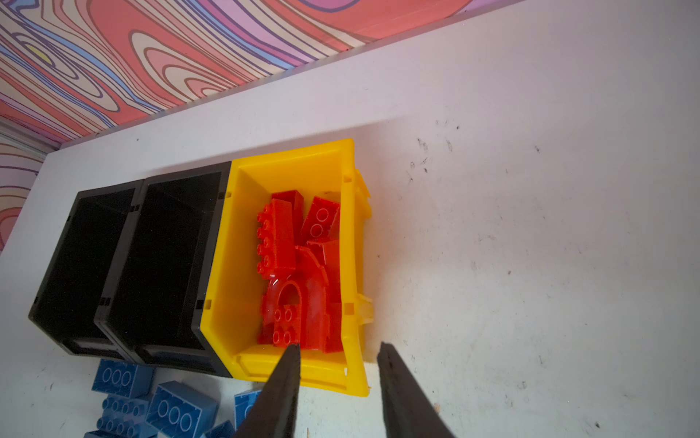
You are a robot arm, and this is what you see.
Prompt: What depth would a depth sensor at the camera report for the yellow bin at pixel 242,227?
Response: Roughly 22.5 cm.

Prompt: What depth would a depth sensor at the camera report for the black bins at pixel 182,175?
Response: Roughly 25.3 cm.

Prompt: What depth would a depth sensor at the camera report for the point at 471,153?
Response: Roughly 24.4 cm.

